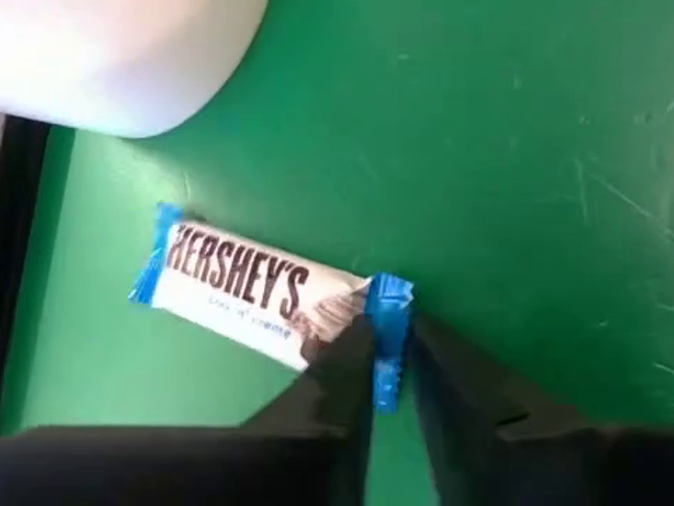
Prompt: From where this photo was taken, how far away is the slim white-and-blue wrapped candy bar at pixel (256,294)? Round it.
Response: about 12 cm

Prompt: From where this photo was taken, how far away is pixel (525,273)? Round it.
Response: about 10 cm

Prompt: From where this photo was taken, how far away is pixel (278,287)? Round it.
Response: about 12 cm

